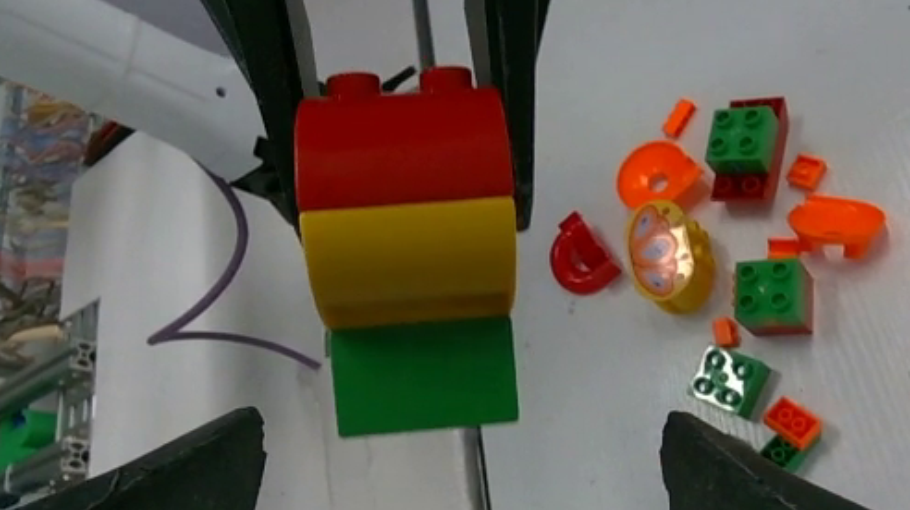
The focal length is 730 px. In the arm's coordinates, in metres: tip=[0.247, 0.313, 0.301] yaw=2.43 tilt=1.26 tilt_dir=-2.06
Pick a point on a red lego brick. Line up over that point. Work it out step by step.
Red lego brick: at (431, 145)
Where the gripper would land: (460, 426)
Gap right in the image ≈ 0.027 m (measured in the arm's xy plane; from this camera angle, the point appears left of the landing spot)
Gap up in the image ≈ 0.033 m
Image right, in the arm's axes = (cos(yaw), sin(yaw)) = (cos(2.43), sin(2.43)) = (-0.757, 0.653)
Image up, in the arm's axes = (-sin(yaw), cos(yaw)) = (-0.653, -0.757)
Move = gap right × image right + gap up × image up = 0.027 × (-0.757, 0.653) + 0.033 × (-0.653, -0.757) = (-0.042, -0.007) m
New position = tip + move = (0.247, 0.313) + (-0.042, -0.007) = (0.205, 0.306) m
Length of the move = √((-0.042)² + (-0.007)²) = 0.043 m
Lined up before moving (within 0.02 m)? 0.043 ≥ 0.02, so no
